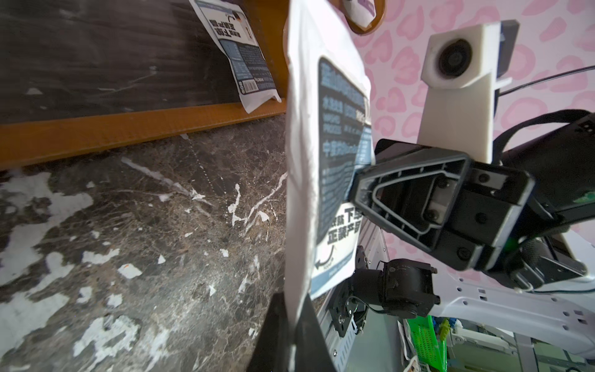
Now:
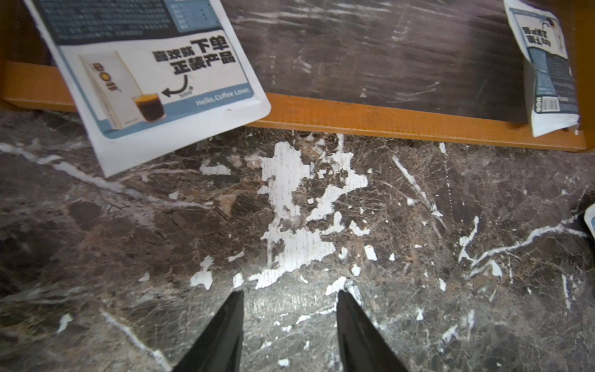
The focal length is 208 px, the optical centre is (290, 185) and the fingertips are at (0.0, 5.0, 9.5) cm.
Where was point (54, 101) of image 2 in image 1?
out of view
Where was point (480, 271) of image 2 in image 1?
[253, 224]
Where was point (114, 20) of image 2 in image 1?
out of view
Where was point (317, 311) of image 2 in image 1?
out of view
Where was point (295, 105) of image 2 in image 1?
out of view
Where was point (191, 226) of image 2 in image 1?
out of view
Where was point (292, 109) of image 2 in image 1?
out of view
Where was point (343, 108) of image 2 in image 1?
out of view
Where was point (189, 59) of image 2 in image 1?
out of view
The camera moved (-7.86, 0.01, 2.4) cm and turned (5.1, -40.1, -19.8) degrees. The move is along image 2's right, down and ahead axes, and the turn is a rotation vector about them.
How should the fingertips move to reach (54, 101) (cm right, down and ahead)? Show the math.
In image 1: out of view, so can't triangulate
Depth ~ 10.8 cm
Right of the camera ~ -12.3 cm
Down from the camera ~ -4.1 cm
From the fingertips = (right, down, depth) - fingertips = (-12.3, -4.1, 10.8) - (0.0, 5.0, 9.5) = (-12.3, -9.1, 1.3) cm
Between the fingers? no
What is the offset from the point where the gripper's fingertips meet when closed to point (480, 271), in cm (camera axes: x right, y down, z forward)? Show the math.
In image 1: (253, 224)
Lens distortion: small
Corrected for the turn = (253, 224) rotated by (-5.1, 40.1, 19.8) degrees = (390, 260)
Shift in x = 390 - 480 = -90 px
Pixels from centre = 390 - 290 = 100 px
Depth = (focal length * move right - pixels from centre * move ahead) / shift = (208 * (-7.86) - 100 * 2.4) / (-90) = (-1634.88 - 240) / (-90) = -1874.88 / (-90) = 20.8 cm
Right of the camera ~ 19.1 cm
Down from the camera ~ 8.1 cm
From the fingertips = (right, down, depth) - fingertips = (19.1, 8.1, 20.8) - (0.0, 5.0, 9.5) = (19.1, 3.1, 11.3) cm
Between the fingers? no
